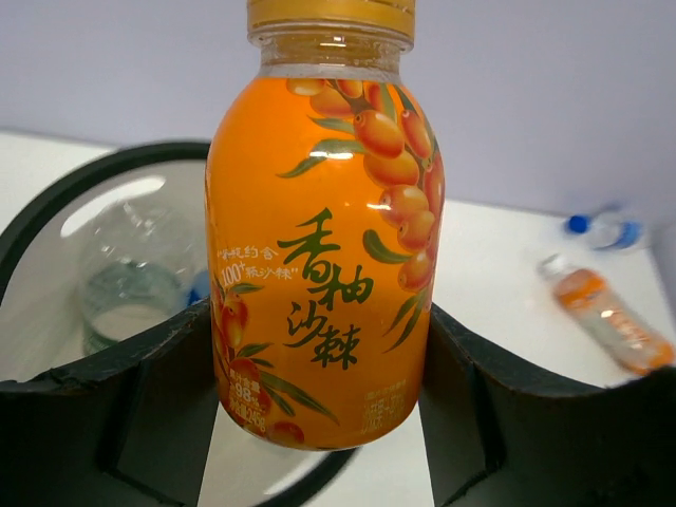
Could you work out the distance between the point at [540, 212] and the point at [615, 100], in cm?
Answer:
roughly 26 cm
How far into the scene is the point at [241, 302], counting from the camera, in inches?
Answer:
roughly 4 in
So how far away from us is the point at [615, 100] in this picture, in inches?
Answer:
roughly 18 in
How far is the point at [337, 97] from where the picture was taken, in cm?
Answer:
roughly 9 cm
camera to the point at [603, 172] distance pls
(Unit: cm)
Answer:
roughly 58 cm
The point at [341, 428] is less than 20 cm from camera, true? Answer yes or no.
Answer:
yes
